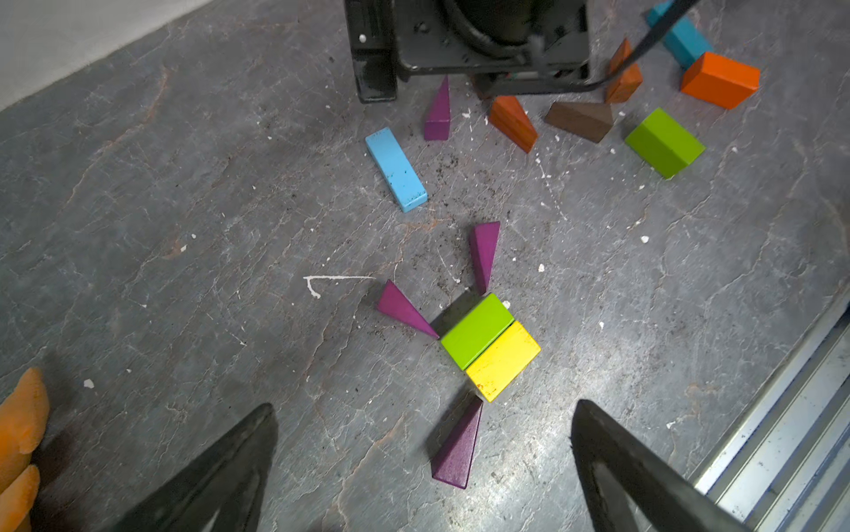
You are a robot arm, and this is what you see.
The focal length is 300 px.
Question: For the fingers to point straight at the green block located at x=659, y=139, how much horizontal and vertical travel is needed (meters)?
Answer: right 0.237m, then up 0.051m

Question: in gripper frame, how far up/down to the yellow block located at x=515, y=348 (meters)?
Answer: down 0.084m

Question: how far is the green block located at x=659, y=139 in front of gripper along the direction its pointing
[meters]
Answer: 0.251m

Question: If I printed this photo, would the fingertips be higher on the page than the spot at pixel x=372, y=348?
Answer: nope

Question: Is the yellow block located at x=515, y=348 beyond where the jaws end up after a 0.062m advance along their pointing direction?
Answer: yep

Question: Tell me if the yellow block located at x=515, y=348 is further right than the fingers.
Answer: yep

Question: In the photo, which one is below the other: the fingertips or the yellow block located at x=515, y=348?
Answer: the fingertips

